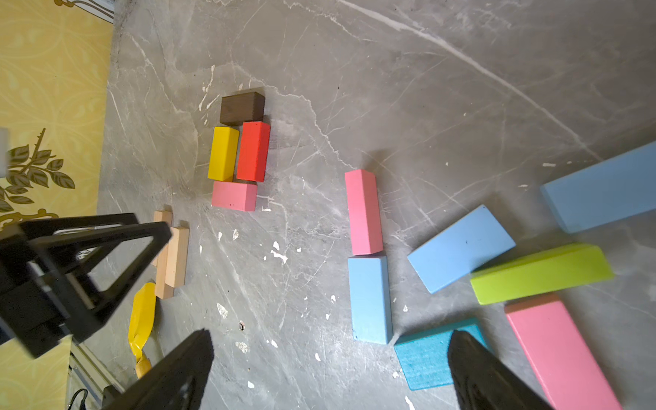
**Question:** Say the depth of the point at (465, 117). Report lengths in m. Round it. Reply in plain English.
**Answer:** It's roughly 0.18 m from the lens.

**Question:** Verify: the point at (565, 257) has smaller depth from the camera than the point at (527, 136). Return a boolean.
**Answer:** true

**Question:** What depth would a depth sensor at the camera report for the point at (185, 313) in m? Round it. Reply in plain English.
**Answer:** Around 0.34 m.

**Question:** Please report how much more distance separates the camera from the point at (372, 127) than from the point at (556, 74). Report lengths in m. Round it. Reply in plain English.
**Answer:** I'd say 0.06 m.

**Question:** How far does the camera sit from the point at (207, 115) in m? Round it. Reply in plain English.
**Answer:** 0.34 m from the camera.

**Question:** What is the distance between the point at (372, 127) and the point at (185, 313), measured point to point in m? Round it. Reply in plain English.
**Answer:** My estimate is 0.33 m.

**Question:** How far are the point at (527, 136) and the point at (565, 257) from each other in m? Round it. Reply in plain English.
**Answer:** 0.07 m or so.

